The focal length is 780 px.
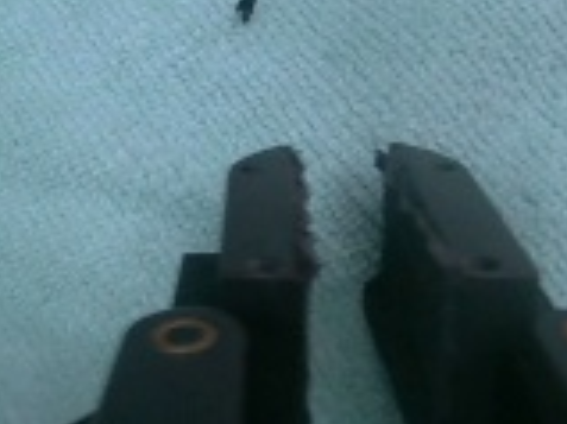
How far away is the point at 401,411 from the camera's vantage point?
8.6cm

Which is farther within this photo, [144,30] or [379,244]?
[144,30]

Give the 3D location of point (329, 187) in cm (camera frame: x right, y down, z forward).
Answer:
(0.6, -0.3, 10.0)

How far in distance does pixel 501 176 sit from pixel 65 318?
0.188 feet

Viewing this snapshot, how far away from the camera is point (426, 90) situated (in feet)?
0.349

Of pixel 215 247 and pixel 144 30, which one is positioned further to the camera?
pixel 144 30

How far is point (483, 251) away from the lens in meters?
0.075

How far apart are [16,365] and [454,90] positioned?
67mm

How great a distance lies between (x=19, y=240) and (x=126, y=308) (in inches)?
0.67

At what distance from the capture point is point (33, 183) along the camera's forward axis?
0.102 meters

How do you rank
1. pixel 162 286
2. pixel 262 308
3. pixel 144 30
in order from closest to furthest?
pixel 262 308, pixel 162 286, pixel 144 30

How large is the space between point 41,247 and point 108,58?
0.107 ft

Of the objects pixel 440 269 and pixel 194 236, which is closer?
pixel 440 269

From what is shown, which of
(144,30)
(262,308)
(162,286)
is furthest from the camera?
(144,30)

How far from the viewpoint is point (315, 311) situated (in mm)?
94

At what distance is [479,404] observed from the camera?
0.074 m

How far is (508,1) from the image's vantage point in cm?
11.3

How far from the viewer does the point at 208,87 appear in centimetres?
11.0

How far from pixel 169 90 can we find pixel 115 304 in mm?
33

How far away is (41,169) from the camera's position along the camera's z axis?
0.338ft

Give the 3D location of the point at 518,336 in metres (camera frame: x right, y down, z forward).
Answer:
(0.022, 0.011, 0.072)

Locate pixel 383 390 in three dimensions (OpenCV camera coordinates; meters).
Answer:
(0.011, 0.020, 0.090)
